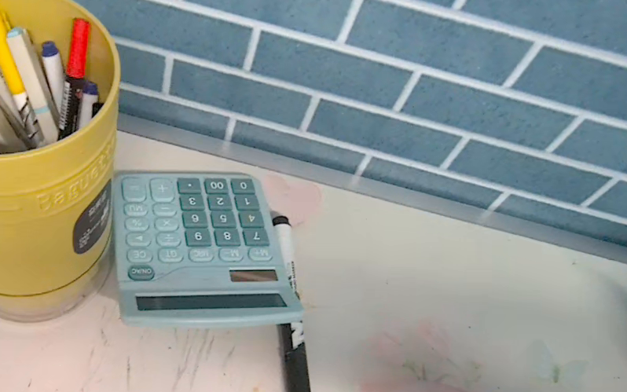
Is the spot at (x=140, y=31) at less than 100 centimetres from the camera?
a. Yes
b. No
a

